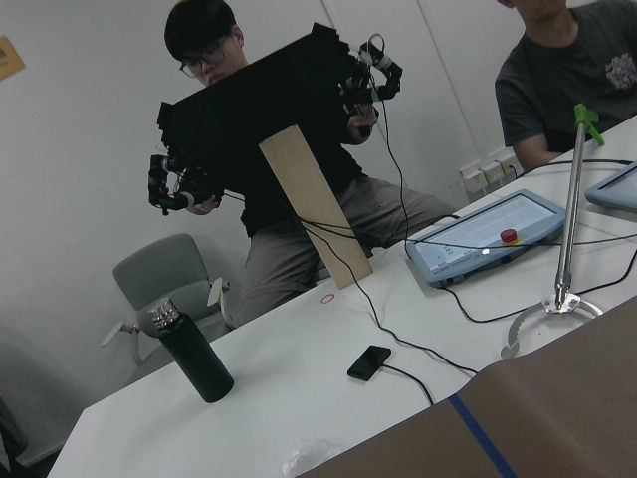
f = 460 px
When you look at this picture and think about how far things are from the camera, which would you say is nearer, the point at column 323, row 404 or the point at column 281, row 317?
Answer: The point at column 323, row 404.
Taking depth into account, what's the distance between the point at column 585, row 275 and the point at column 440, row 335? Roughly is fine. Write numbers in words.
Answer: Nine inches.
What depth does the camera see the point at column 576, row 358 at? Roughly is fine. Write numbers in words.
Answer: Eighteen inches.
